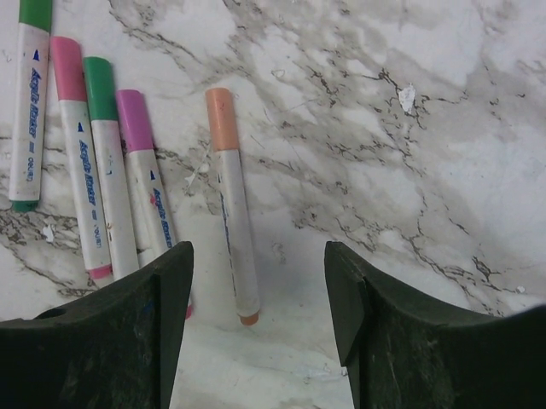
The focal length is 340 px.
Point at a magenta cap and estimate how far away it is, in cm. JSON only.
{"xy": [65, 48], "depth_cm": 16.3}
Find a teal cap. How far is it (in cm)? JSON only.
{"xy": [97, 68], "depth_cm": 16.4}
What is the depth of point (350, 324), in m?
0.106
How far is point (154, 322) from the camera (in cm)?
9.9
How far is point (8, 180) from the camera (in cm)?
18.1
